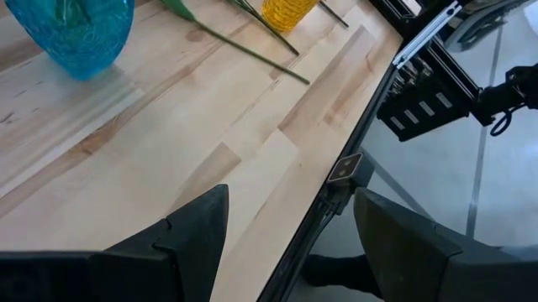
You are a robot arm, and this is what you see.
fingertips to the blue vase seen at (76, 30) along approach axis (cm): 12.7
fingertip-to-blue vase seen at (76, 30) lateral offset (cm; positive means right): -15.9
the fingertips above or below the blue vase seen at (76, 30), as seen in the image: below
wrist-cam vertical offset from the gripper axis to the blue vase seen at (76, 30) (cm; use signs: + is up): 7.3
